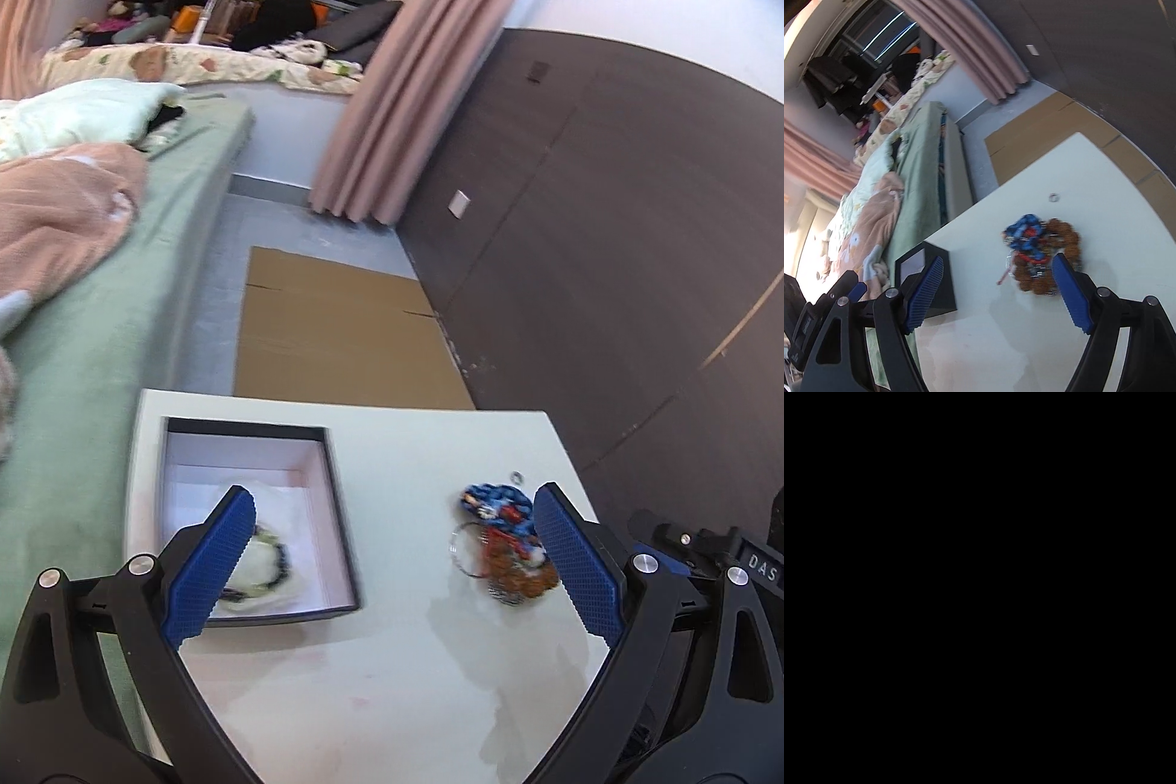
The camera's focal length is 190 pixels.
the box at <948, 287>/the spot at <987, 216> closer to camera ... box at <948, 287>
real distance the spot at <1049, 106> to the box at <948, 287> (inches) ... 49.1
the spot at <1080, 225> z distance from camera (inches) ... 8.1
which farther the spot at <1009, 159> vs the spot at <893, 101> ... spot at <893, 101>
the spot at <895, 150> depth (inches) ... 36.7
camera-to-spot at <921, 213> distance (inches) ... 22.1
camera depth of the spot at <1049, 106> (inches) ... 43.6
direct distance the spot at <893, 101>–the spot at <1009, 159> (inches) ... 58.8
